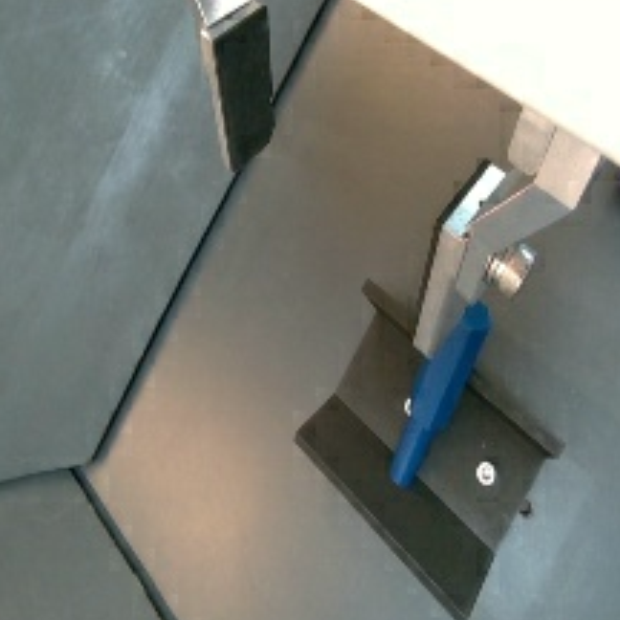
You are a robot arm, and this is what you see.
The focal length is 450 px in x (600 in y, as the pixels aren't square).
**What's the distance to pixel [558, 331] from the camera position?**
~266 millimeters

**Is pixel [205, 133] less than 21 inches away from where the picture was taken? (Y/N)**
Y

